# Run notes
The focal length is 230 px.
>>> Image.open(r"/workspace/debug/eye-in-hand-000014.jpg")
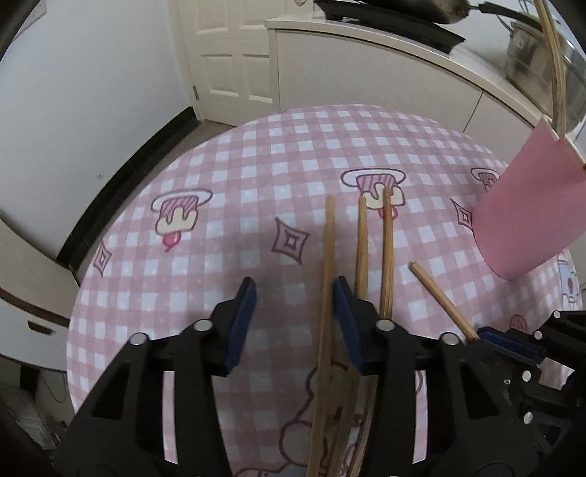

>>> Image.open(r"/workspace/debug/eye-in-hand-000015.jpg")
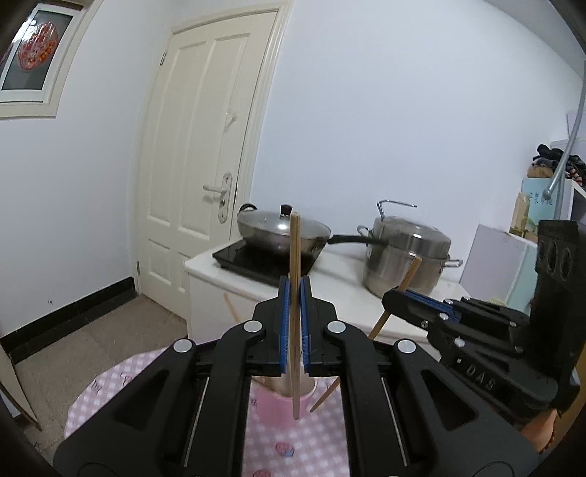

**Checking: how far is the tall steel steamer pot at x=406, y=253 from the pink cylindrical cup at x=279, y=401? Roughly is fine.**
498 mm

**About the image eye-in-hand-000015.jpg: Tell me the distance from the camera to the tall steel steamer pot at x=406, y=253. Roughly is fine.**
571 mm

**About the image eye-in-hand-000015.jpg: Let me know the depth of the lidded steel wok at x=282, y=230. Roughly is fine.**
646 mm

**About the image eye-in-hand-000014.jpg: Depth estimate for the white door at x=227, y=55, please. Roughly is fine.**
874 mm

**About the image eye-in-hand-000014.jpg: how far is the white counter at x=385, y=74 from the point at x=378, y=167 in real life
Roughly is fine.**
248 mm

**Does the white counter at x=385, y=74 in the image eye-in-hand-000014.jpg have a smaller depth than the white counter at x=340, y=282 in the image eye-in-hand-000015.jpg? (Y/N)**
Y

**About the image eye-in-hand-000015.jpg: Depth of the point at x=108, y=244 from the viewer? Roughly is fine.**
1181 mm

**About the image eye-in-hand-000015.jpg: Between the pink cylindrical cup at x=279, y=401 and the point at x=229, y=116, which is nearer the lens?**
The pink cylindrical cup at x=279, y=401

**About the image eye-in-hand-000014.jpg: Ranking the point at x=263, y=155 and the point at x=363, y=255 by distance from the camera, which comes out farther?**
The point at x=263, y=155

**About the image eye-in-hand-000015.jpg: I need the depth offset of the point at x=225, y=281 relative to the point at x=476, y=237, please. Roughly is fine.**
-208 mm

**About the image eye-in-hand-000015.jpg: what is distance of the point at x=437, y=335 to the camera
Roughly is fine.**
102 mm

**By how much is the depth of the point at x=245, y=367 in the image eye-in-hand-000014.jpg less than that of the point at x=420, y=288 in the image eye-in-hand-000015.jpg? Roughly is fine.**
476 mm

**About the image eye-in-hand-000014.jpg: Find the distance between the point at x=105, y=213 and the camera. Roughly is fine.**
992 mm

